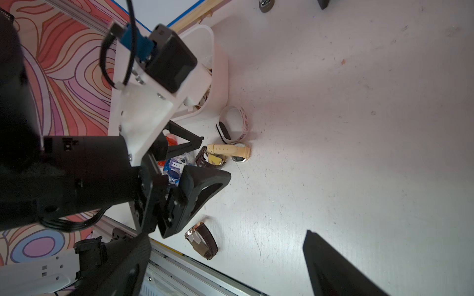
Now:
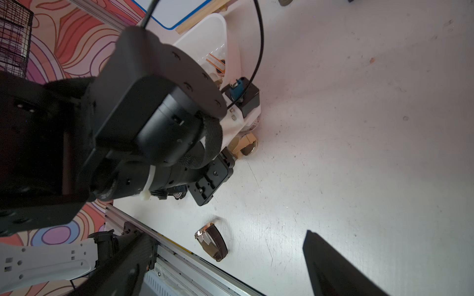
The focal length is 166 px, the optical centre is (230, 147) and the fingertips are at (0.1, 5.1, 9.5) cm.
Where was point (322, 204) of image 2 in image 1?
[304, 196]
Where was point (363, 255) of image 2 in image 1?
[342, 241]
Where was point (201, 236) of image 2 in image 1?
[191, 235]
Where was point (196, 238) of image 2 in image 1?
[186, 238]
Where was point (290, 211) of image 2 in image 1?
[276, 205]
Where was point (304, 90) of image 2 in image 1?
[285, 90]
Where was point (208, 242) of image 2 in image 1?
[199, 241]
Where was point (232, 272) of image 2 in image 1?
[222, 270]
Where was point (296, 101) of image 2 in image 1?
[278, 100]
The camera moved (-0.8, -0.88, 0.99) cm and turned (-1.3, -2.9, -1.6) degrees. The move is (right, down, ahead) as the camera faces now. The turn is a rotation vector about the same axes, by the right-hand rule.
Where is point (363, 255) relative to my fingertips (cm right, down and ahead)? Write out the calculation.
Same point in image 1: (342, 241)
Lens distortion: small
Without the rotation = (342, 241) rotated by (1.3, 2.9, 1.6) degrees = (350, 243)
Disparity in x = 350 - 363 = -13 px
Pixels from centre = 350 - 230 = 120 px
Depth = (focal length × move right - pixels from centre × move ahead) / disparity = (166 × (-0.8) - 120 × 0.99) / (-13) = (-132.8 - 118.8) / (-13) = -251.6 / (-13) = 19.4 cm
Right of the camera ≈ 15.6 cm
Down from the camera ≈ 11.8 cm
Offset = (right, down, depth) - fingertips = (15.6, 11.8, 19.4) - (0.1, 5.1, 9.5) = (15.5, 6.7, 9.9) cm
Between the fingers? no
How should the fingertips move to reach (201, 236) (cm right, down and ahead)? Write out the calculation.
Same point in image 1: (191, 235)
Lens distortion: small
Without the rotation = (191, 235) rotated by (1.3, 2.9, 1.6) degrees = (198, 228)
Disparity in y = 228 - 236 = -8 px, too small to triangulate
Depth by eye ≈ 32.4 cm
Right of the camera ≈ -5.5 cm
Down from the camera ≈ 16.1 cm
Offset = (right, down, depth) - fingertips = (-5.5, 16.1, 32.4) - (0.1, 5.1, 9.5) = (-5.6, 11.0, 22.9) cm
Between the fingers? no
